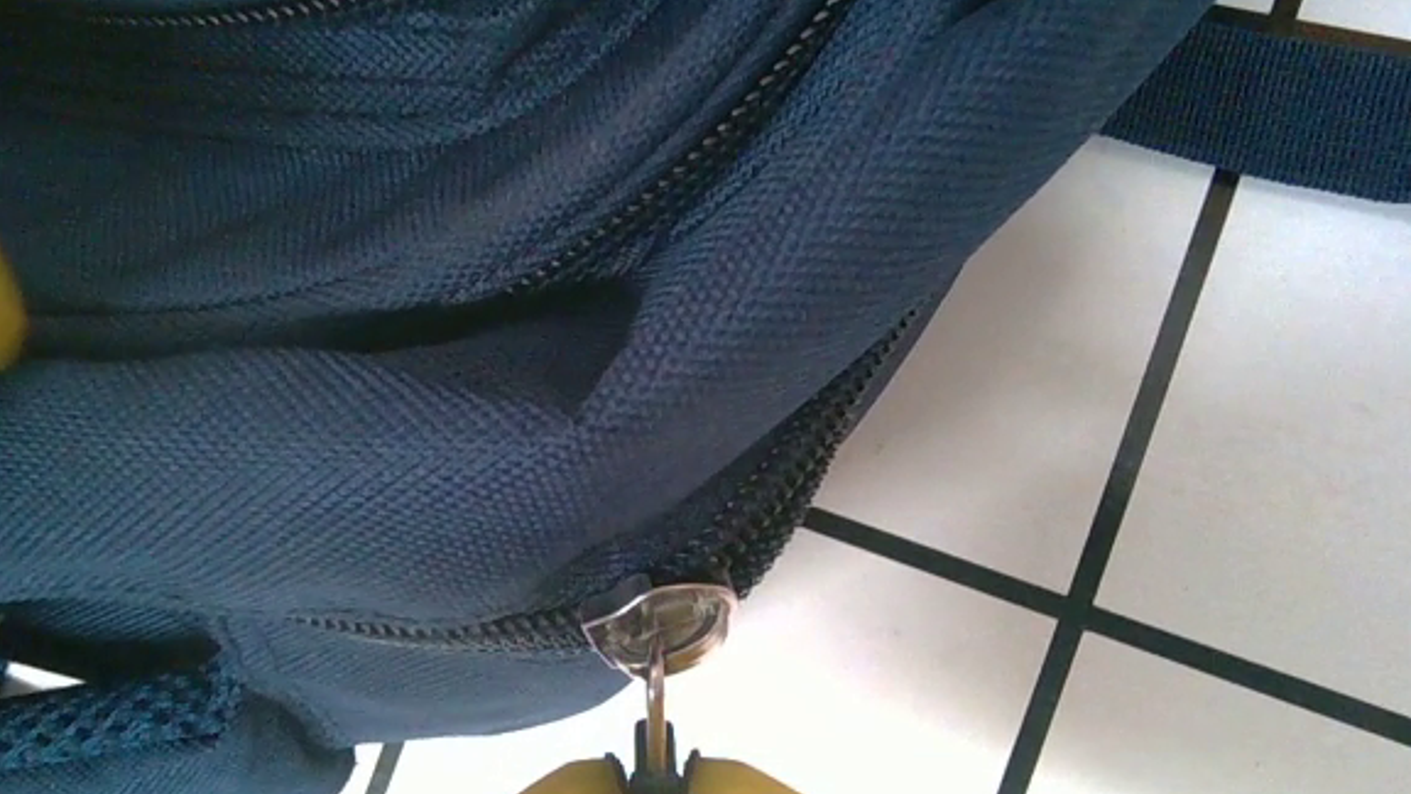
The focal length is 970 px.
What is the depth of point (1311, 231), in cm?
14.9
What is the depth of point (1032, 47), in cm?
7.2
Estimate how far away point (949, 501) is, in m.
0.157
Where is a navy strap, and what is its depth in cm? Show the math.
Pixel: (1316, 109)
Edges: (1261, 176), (1289, 34)
Apparent size = sqrt((1289 - 1261)**2 + (176 - 34)**2) = 145 px
True size ~ 2.2 cm
Depth = focal length * true size / apparent size = 970 * 2.2 / 145 = 14.7 cm
